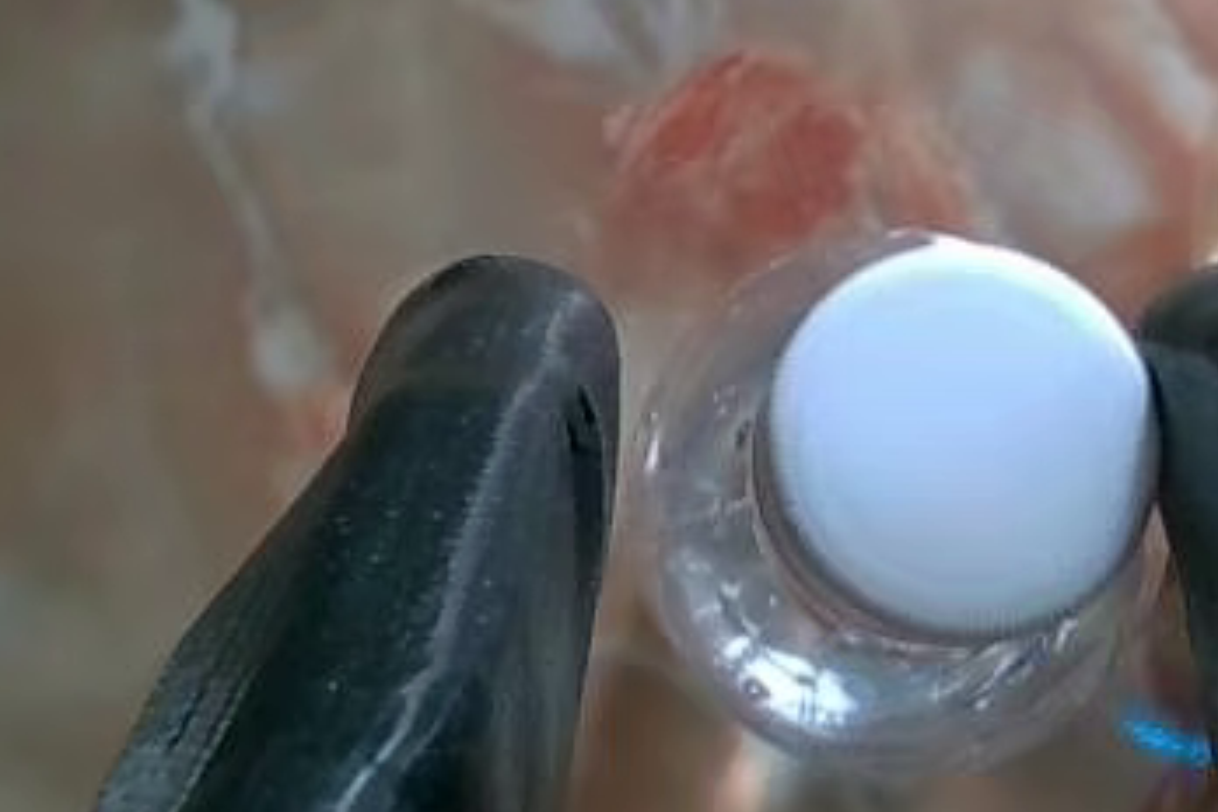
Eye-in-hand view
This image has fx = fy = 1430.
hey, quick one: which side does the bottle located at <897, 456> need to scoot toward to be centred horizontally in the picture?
left

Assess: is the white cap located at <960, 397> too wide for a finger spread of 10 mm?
yes

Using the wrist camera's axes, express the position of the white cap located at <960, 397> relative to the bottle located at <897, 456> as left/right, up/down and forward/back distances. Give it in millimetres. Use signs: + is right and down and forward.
(4, -4, 2)

